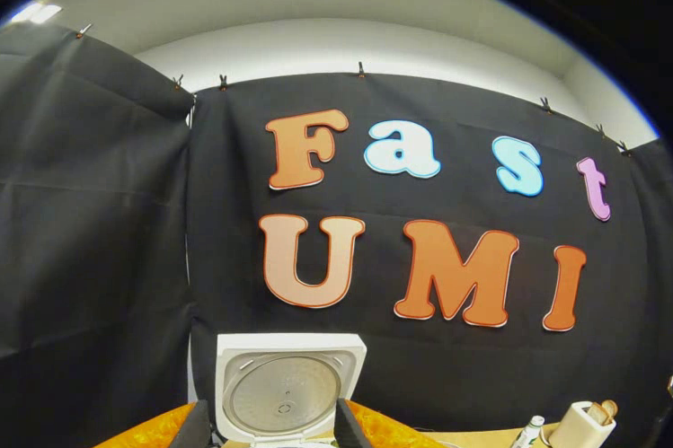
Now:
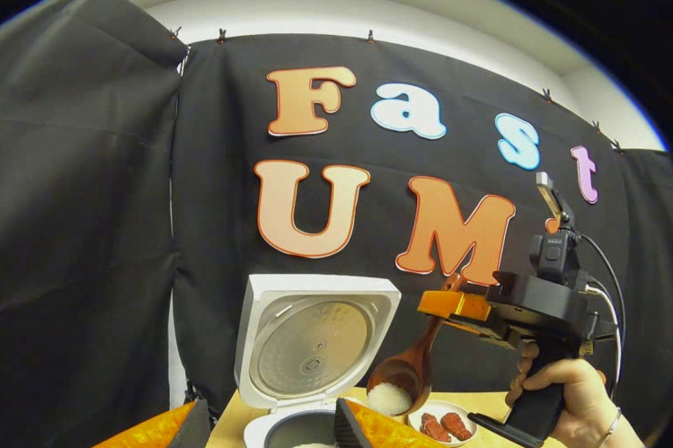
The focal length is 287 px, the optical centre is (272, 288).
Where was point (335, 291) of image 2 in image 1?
[295, 348]
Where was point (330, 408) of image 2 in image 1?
[304, 445]
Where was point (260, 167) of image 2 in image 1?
[263, 221]
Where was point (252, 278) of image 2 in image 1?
[220, 337]
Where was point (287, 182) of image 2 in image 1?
[289, 236]
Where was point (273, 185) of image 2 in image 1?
[276, 239]
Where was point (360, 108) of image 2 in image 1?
[354, 153]
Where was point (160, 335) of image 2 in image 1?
[179, 374]
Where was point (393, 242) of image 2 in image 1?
[390, 290]
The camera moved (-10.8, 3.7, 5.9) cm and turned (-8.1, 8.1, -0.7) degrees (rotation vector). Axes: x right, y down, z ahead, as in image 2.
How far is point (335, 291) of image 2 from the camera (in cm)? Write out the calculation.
In image 1: (295, 348)
Lens distortion: too large to triangulate
Depth by eye ≈ 34.6 cm
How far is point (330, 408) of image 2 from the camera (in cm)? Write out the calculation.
In image 1: (304, 445)
Lens distortion: too large to triangulate
Depth by eye ≈ 43.6 cm
